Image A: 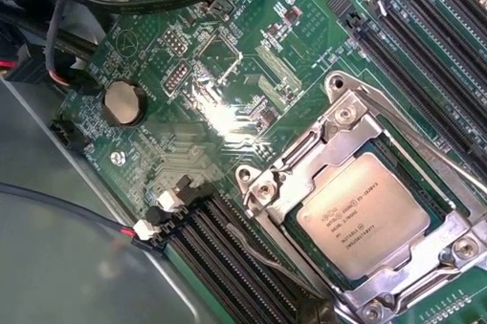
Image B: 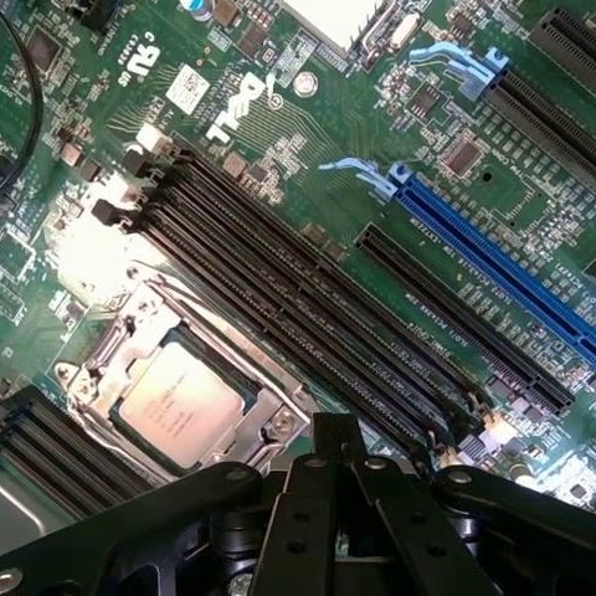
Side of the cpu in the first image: right.
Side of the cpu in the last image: left.
